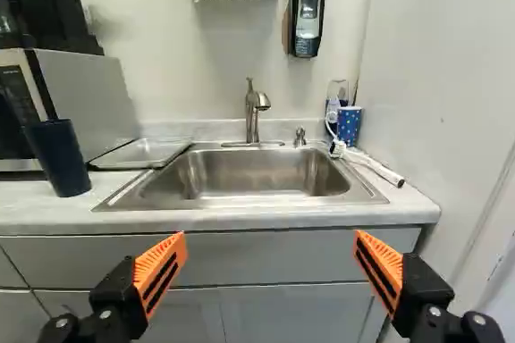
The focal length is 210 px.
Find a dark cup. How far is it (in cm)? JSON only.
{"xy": [52, 139], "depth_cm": 44.3}
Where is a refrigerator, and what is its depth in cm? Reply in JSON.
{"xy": [451, 86], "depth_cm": 39.7}
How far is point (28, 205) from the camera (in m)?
0.471
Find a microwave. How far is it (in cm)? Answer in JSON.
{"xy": [24, 87], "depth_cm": 47.9}
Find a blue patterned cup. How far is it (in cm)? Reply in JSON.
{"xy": [350, 113], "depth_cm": 76.4}
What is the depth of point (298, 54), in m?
0.759
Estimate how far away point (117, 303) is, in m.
0.107
